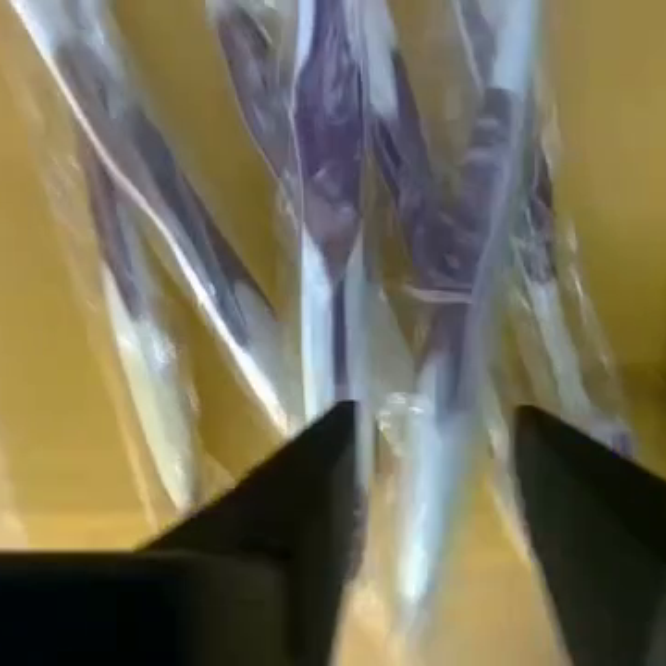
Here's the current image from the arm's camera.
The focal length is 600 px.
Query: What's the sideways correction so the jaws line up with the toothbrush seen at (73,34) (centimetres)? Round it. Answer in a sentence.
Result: To line the gripper up with the toothbrush seen at (73,34), it needs to move 7 cm to the left.
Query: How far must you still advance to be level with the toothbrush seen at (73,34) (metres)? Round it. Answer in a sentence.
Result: Ignoring sideways offset, the toothbrush seen at (73,34) is ahead of the fingertips along the approach axis by 0.04 m.
